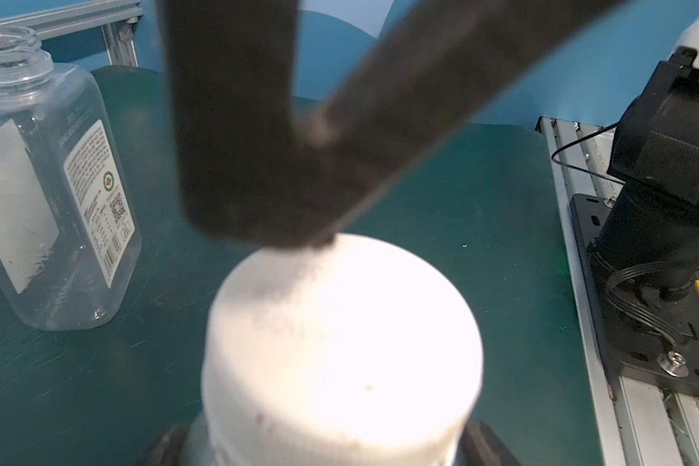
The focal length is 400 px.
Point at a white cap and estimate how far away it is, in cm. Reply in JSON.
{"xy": [341, 380], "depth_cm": 6.4}
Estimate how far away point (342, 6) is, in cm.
54.8
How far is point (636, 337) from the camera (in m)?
0.255
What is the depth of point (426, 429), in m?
0.061
